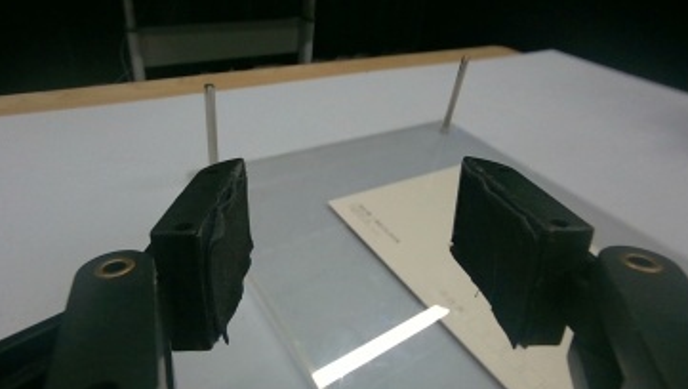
Depth reading at the card at 420,237 (cm)?
~25.0 centimeters

What distance separates the spot at pixel 332,136 from the camera (cm)?
~35.0 centimeters

From this vantage point, how far off is the spot at pixel 319,81 (cm)?
~46.2 centimeters

